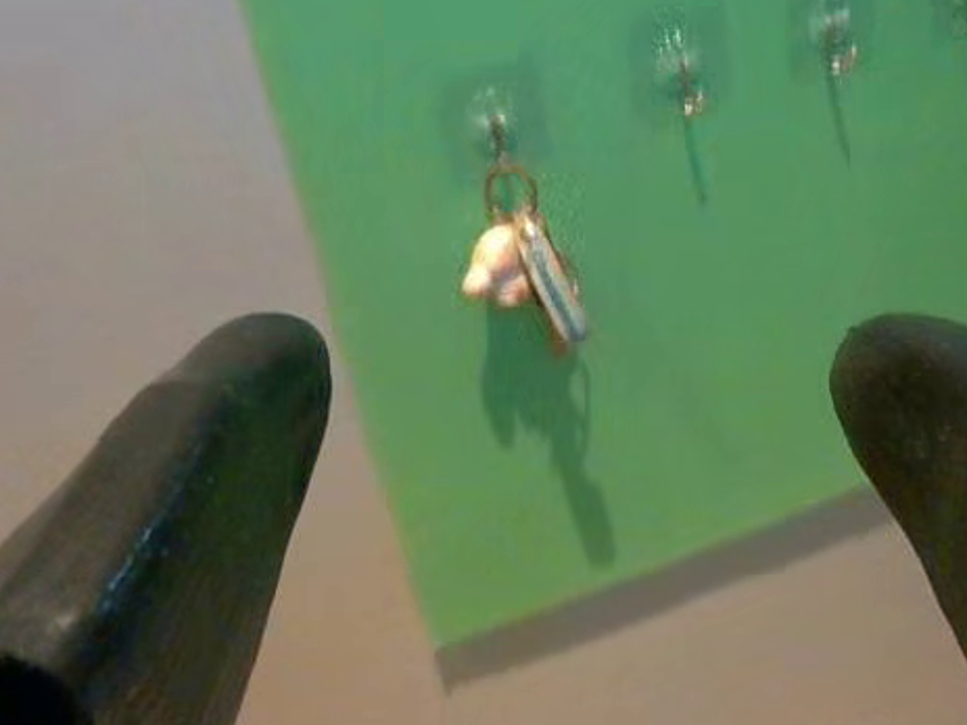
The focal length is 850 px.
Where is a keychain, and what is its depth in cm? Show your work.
Position in the image: (521, 268)
Edge pixels: (464, 279), (553, 243)
Span in pixels = sqrt((553 - 464)^2 + (279 - 243)^2) = 96 px
Actual span ≈ 4.3 cm
Distance = focal length * actual span / span in pixels = 850 * 4.3 / 96 = 38.1 cm
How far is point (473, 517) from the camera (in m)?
0.462
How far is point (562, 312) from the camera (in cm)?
37.2
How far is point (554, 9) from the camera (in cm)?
37.5
